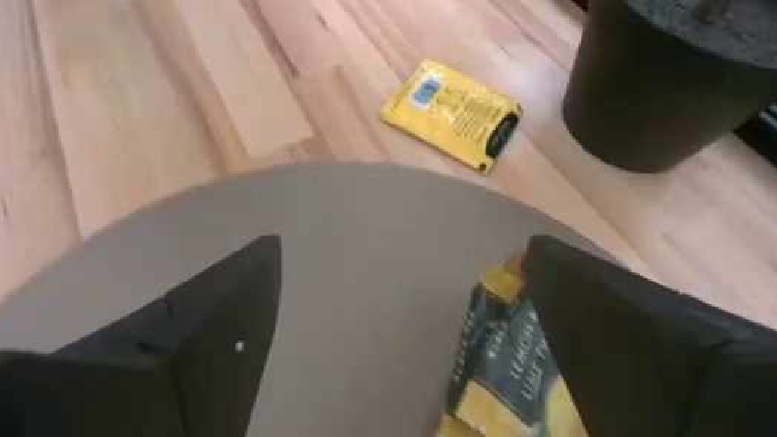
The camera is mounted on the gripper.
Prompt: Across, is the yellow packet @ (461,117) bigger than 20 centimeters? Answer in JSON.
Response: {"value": false}

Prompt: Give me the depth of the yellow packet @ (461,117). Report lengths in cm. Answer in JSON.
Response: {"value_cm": 29.7}

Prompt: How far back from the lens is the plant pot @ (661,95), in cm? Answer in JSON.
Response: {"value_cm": 23.4}

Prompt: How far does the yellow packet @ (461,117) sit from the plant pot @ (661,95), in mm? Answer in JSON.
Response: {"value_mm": 107}

